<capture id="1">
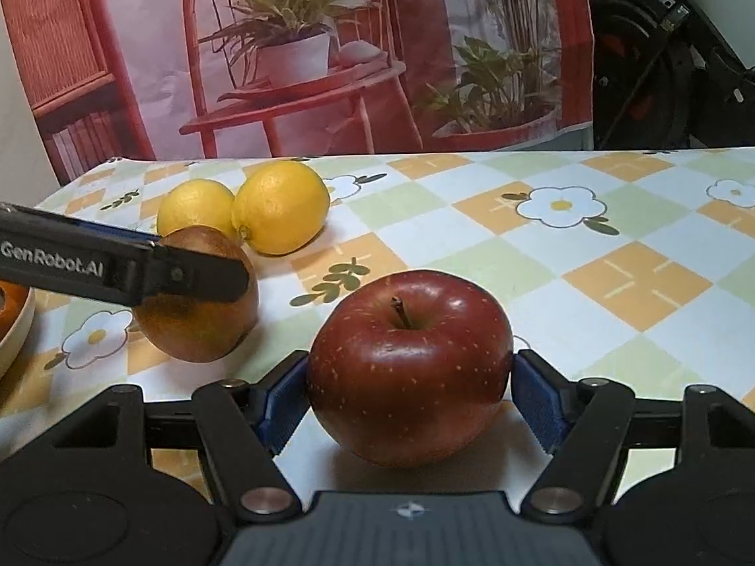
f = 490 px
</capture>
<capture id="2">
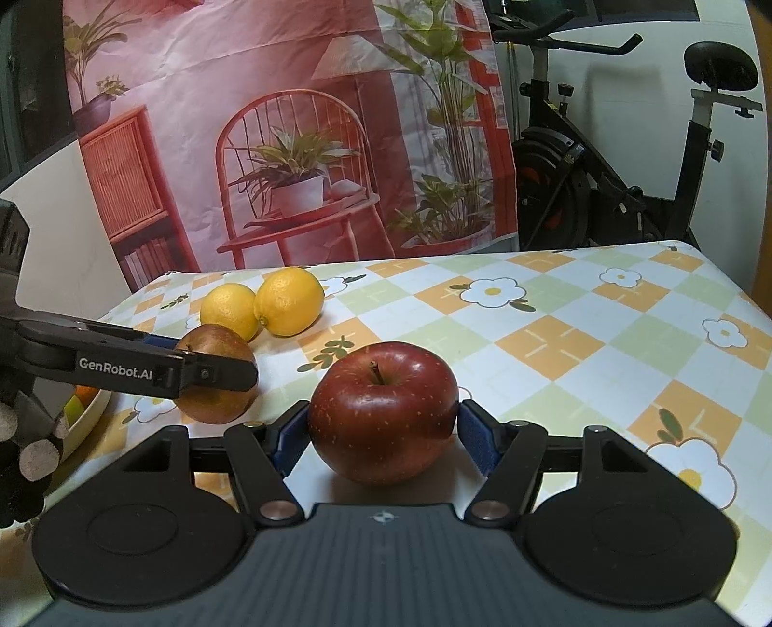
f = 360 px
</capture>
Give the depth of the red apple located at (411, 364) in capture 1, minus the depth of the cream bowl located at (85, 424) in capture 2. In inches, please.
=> -3.8 in
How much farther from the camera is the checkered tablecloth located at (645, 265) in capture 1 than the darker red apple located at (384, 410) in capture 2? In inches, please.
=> 4.7 in
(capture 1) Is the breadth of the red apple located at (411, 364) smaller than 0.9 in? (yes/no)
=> no
